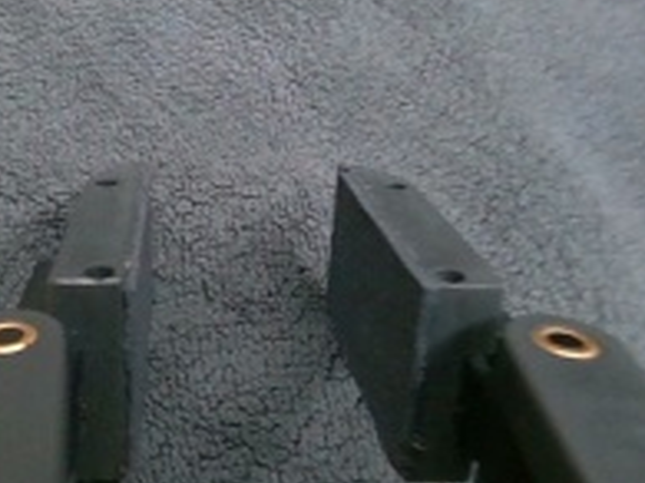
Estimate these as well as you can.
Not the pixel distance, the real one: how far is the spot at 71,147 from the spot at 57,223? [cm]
Approximately 1.5 centimetres
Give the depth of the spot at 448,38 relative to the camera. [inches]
Approximately 6.5 inches
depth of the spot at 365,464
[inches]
Approximately 3.9 inches
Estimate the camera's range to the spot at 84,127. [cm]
Approximately 10.8 centimetres
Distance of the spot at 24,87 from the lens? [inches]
Approximately 4.2 inches
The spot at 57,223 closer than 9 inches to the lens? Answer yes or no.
Yes
